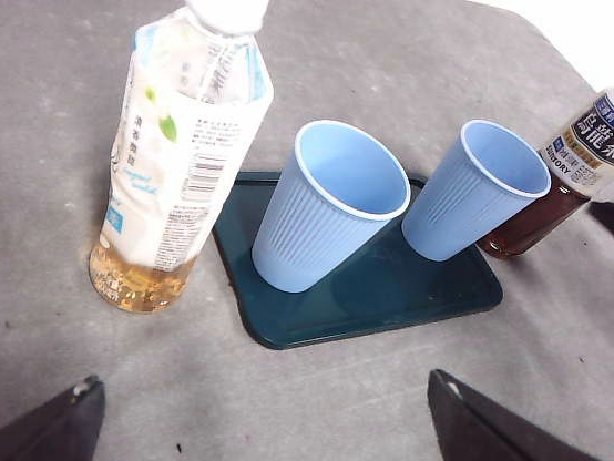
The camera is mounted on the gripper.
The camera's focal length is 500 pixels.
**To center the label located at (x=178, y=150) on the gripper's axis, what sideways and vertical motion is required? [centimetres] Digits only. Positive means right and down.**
(-4.0, -4.2)

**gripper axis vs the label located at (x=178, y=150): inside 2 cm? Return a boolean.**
false

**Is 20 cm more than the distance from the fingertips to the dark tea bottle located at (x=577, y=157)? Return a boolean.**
false

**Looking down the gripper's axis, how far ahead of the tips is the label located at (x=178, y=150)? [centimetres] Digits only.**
11.9

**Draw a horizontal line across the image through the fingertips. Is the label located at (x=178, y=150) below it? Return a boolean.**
false

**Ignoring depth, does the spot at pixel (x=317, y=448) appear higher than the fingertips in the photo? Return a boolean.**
false

